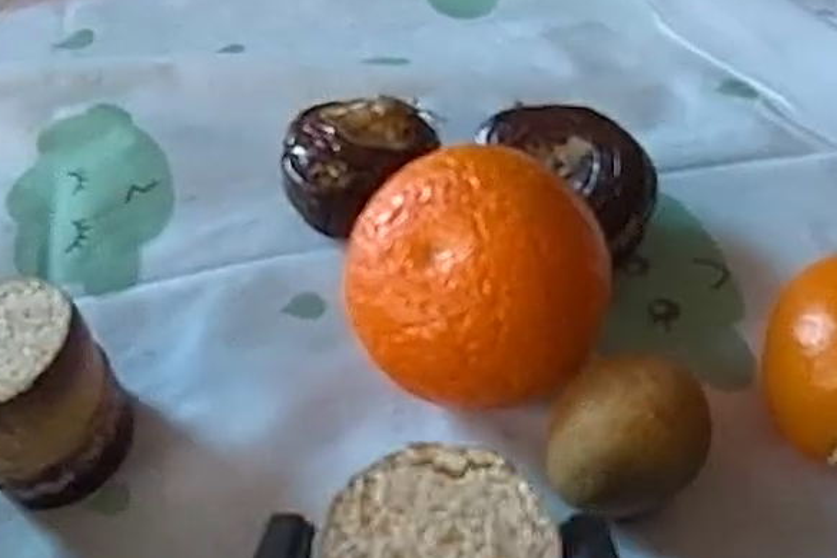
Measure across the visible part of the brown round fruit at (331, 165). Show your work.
True size: about 3.3 cm
Edge pixels: (292, 205), (399, 99)
Size in the image = sqrt((399 - 292)^2 + (205 - 99)^2) = 151 px
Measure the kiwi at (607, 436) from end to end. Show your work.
True size: about 2.6 cm
Edge pixels: (548, 436), (710, 436)
Size in the image = 710 - 548 = 162 px
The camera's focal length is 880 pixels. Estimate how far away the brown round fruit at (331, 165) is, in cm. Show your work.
Depth = focal length * true size / size in the image = 880 * 3.3 / 151 = 19.2 cm
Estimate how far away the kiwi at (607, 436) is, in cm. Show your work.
Depth = focal length * true size / size in the image = 880 * 2.6 / 162 = 14.1 cm
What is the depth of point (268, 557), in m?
0.104
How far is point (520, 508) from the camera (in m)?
0.112
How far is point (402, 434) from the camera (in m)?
0.156
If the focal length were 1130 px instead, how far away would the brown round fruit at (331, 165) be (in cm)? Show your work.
Depth = focal length * true size / size in the image = 1130 * 3.3 / 151 = 24.7 cm
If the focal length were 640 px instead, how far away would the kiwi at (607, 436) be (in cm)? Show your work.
Depth = focal length * true size / size in the image = 640 * 2.6 / 162 = 10.3 cm
